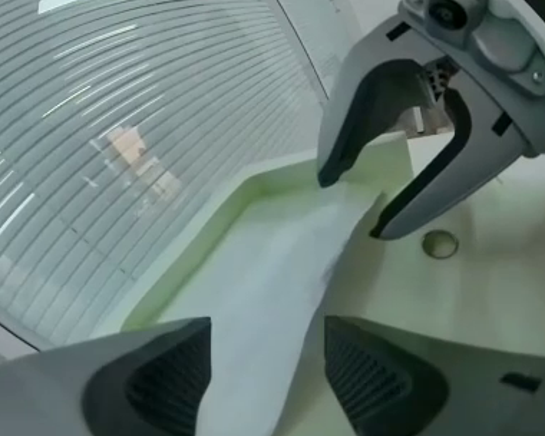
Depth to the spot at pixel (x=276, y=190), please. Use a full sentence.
From the viewpoint of this photo, the spot at pixel (x=276, y=190) is 275 mm away.
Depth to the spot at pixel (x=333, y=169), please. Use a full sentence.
From the viewpoint of this photo, the spot at pixel (x=333, y=169) is 135 mm away.
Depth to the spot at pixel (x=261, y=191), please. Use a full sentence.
From the viewpoint of this photo, the spot at pixel (x=261, y=191) is 287 mm away.
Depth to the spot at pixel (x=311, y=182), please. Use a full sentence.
From the viewpoint of this photo, the spot at pixel (x=311, y=182) is 245 mm away.
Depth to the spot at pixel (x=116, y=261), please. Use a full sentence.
From the viewpoint of this photo, the spot at pixel (x=116, y=261) is 264 mm away.
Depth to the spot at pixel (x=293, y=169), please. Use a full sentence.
From the viewpoint of this photo, the spot at pixel (x=293, y=169) is 243 mm away.
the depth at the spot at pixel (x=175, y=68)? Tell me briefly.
The depth at the spot at pixel (x=175, y=68) is 323 mm.
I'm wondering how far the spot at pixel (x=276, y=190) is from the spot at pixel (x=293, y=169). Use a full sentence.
distance from the spot at pixel (x=293, y=169) to the spot at pixel (x=276, y=190) is roughly 42 mm
